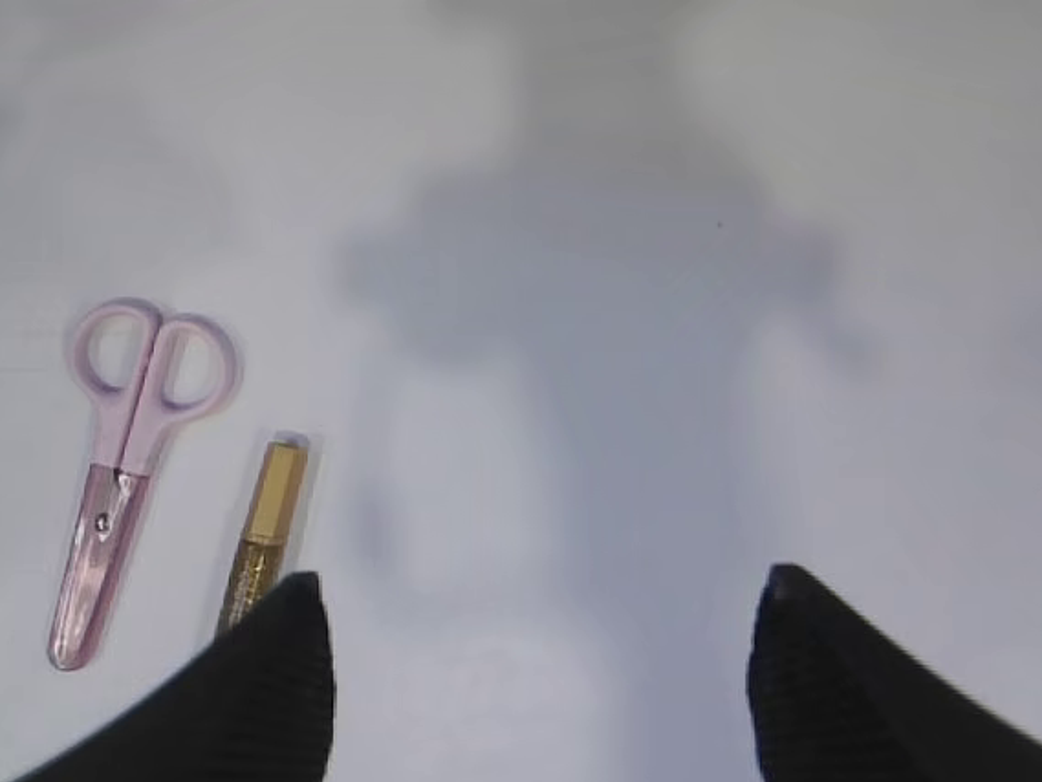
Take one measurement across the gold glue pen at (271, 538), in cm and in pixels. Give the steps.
True size ≈ 1.5 cm
Edges: (242, 531), (288, 543)
Apparent size = √((288 − 242)² + (543 − 531)²) = 48 px
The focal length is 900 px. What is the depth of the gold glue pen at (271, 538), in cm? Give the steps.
Distance from the camera = focal length × true size ÷ apparent size = 900 × 1.5 ÷ 48 = 28.1 cm
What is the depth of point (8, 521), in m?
0.30
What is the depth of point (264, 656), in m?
0.09
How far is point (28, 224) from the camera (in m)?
0.30
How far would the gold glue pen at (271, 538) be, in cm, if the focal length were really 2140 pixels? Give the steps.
Distance from the camera = focal length × true size ÷ apparent size = 2140 × 1.5 ÷ 48 = 66.9 cm
